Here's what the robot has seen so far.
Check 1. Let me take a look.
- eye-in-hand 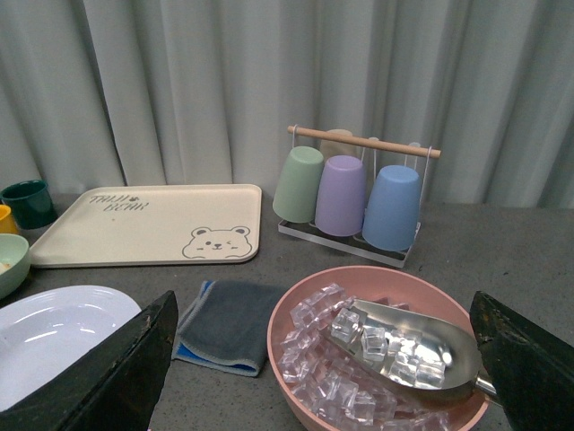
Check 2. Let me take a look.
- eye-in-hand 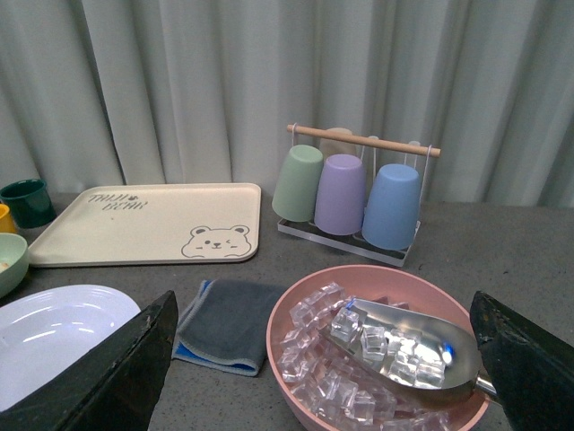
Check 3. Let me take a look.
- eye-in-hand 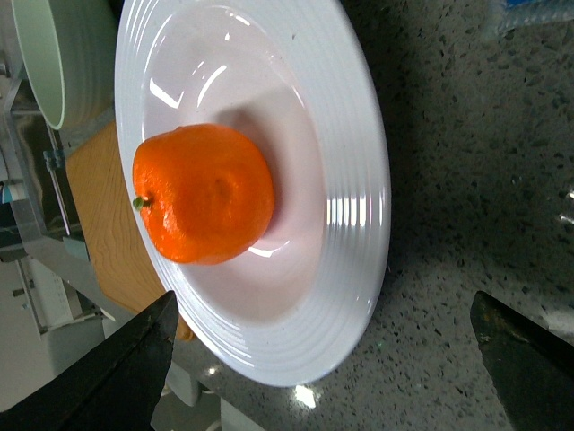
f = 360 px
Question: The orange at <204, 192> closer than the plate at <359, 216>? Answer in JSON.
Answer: {"value": false}

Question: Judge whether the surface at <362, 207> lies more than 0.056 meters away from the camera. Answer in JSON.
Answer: {"value": true}

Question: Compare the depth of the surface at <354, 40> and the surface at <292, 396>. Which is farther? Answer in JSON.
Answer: {"value": "surface at <292, 396>"}

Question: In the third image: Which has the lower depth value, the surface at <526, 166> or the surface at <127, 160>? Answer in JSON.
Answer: {"value": "surface at <526, 166>"}

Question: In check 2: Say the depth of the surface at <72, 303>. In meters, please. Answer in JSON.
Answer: {"value_m": 0.462}

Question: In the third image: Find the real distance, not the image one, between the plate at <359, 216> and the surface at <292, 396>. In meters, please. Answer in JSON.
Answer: {"value_m": 0.167}

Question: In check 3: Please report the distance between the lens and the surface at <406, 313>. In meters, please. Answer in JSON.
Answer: {"value_m": 0.152}

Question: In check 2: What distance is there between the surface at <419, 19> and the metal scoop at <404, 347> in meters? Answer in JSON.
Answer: {"value_m": 0.558}

